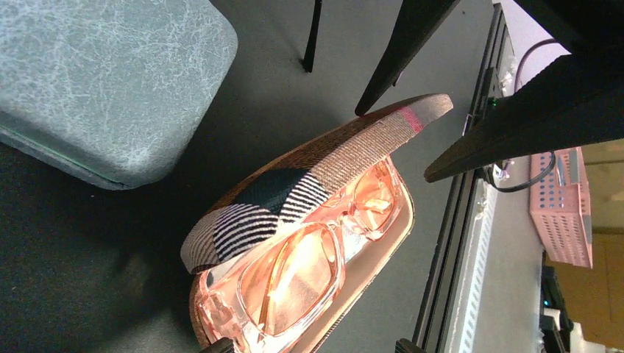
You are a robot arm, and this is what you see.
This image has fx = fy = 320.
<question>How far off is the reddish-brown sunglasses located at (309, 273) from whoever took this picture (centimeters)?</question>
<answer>I'd say 14.7cm.</answer>
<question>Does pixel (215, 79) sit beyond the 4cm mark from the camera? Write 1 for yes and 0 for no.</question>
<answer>1</answer>
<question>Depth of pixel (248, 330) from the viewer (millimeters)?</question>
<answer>Somewhere near 123mm.</answer>
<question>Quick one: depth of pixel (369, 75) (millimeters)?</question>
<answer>Looks like 243mm.</answer>
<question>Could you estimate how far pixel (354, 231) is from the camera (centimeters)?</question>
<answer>16.6cm, roughly.</answer>
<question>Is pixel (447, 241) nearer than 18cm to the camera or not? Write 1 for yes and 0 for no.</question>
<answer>0</answer>
